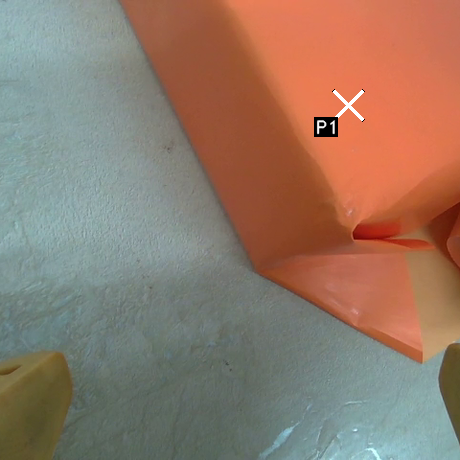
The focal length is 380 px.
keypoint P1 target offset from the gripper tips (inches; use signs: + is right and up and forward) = (1.0, 2.3, 1.2)
